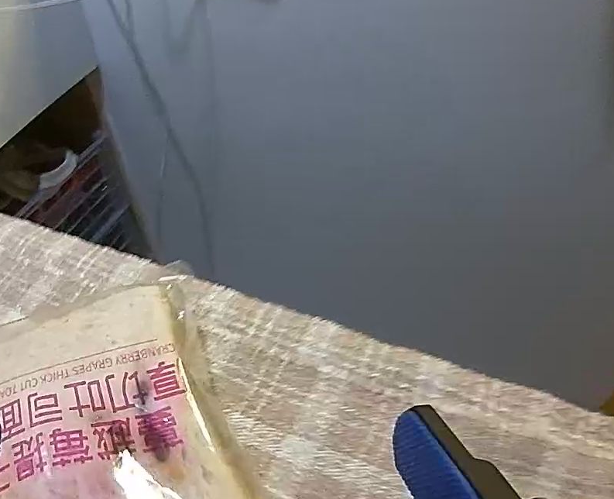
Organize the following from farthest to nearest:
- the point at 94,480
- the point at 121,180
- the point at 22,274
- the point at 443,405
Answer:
the point at 121,180, the point at 22,274, the point at 443,405, the point at 94,480

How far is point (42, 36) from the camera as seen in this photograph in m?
0.54

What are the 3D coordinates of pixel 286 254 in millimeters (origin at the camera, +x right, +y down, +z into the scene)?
(-34, 8, 814)

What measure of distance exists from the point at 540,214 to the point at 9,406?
58.8 cm

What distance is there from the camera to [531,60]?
433 millimetres

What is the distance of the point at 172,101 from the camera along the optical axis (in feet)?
2.19

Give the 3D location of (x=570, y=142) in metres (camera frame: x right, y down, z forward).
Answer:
(0.305, -0.120, 0.474)

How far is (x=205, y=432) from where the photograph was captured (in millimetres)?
123

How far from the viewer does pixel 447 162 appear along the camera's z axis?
56.3 cm

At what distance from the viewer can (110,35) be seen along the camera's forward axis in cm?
60.9

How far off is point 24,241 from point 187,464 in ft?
0.59

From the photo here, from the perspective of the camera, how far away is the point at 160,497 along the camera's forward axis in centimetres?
10.5

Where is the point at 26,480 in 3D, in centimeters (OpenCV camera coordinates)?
(-7.5, 6.6, 10.5)

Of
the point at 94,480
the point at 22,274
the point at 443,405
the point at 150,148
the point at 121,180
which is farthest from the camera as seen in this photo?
the point at 121,180

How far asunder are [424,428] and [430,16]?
1.498 feet

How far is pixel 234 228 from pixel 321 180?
0.719 feet

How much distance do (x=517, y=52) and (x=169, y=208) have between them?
2.152 ft

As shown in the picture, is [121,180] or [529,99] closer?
[529,99]

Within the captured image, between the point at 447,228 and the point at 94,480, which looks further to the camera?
the point at 447,228

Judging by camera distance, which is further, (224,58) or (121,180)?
(121,180)

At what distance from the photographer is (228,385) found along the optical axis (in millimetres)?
175

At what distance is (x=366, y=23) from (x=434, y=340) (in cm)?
53.8

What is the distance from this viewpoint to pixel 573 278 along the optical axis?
1.942 ft
